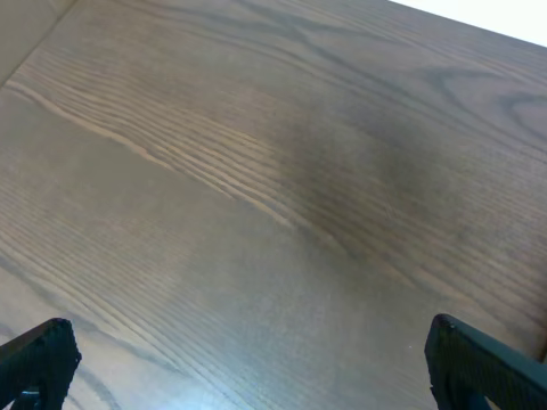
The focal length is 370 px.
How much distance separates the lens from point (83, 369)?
0.36 meters

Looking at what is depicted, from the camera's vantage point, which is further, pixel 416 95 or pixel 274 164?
pixel 416 95

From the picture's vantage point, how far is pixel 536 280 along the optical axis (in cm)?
38.7

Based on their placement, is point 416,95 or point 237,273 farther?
point 416,95

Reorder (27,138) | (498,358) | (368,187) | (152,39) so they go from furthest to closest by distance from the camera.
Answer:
(152,39), (27,138), (368,187), (498,358)

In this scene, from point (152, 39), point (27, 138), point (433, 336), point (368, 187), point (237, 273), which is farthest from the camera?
point (152, 39)

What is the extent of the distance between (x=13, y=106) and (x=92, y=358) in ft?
1.16

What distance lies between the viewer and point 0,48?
46.6 cm

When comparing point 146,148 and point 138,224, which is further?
point 146,148

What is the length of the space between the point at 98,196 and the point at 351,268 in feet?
0.98

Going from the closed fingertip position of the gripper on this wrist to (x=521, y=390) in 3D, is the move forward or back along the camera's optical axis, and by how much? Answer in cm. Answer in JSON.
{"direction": "back", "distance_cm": 2.8}

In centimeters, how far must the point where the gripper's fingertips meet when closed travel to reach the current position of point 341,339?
30.0

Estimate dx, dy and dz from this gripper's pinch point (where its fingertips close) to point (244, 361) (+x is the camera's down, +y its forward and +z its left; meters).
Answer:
(0.120, 0.267, 0.020)

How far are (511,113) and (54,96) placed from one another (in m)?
0.57

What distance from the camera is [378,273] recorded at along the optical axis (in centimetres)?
39.0

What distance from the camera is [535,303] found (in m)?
0.38

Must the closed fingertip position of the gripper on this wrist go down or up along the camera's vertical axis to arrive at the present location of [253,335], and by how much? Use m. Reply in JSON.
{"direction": "down", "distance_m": 0.097}

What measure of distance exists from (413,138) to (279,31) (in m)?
0.23

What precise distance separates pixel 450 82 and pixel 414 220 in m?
0.19

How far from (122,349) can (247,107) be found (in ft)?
1.02

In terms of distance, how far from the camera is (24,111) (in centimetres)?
46.7

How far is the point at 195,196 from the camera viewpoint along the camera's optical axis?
422 mm

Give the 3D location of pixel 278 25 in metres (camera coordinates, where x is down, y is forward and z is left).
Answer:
(-0.246, 0.507, -0.006)

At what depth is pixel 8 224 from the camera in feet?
1.35

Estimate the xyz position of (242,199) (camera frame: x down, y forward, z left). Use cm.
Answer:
(-0.6, 42.0, 3.7)

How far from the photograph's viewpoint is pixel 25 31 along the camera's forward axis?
0.49 metres

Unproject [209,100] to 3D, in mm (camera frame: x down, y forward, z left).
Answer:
(-133, 467, 83)
